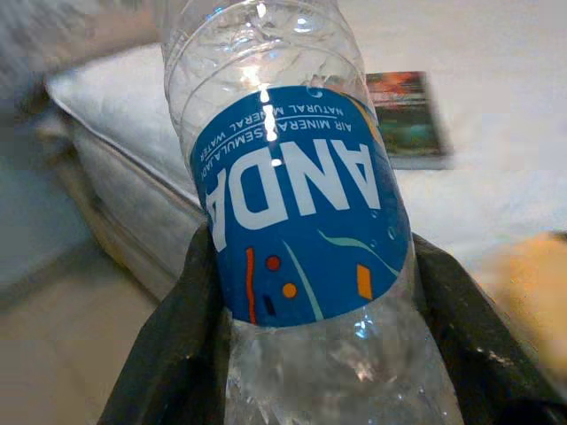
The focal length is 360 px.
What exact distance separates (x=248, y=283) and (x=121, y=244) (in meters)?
0.908

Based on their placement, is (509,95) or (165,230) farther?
(165,230)

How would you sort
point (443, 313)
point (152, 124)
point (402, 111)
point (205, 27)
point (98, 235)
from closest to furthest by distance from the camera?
point (443, 313), point (205, 27), point (402, 111), point (152, 124), point (98, 235)

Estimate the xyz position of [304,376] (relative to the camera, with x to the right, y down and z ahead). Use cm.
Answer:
(0.4, 3.0, 6.5)

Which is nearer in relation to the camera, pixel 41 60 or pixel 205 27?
pixel 205 27

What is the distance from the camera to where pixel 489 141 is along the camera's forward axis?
0.369 meters

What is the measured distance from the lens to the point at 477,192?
318mm

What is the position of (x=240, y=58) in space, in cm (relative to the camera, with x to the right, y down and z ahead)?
(-1.0, -3.7, 8.7)

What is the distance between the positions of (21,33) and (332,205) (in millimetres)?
816

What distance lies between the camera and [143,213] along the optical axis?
25.79 inches

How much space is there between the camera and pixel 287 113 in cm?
7.4

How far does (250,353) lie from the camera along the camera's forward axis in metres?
0.068

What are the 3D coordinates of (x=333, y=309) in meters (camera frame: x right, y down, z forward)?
(0.009, 0.017, 0.064)

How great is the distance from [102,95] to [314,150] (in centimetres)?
70.9

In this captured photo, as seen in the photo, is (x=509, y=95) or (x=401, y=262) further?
(x=509, y=95)

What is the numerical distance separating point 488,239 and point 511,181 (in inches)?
2.79

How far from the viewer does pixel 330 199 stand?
0.067 m

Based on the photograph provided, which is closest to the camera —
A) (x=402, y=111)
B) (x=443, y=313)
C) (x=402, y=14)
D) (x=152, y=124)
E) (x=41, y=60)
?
(x=443, y=313)

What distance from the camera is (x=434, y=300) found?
0.071 meters

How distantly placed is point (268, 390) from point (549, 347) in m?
0.242

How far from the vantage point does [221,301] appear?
73 mm

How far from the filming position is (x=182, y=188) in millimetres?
508

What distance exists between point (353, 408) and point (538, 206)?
30.2 cm
